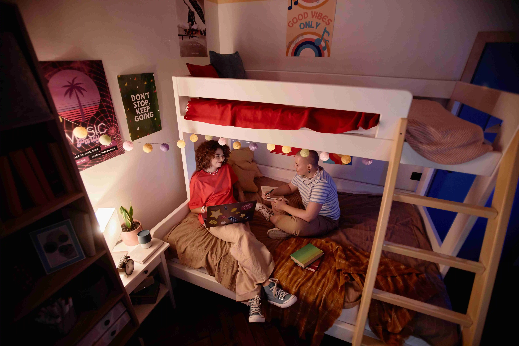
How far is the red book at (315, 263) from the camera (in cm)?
162.0
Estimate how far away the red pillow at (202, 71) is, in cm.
180.4
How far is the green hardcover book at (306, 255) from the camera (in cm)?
166.8
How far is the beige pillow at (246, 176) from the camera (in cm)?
256.1
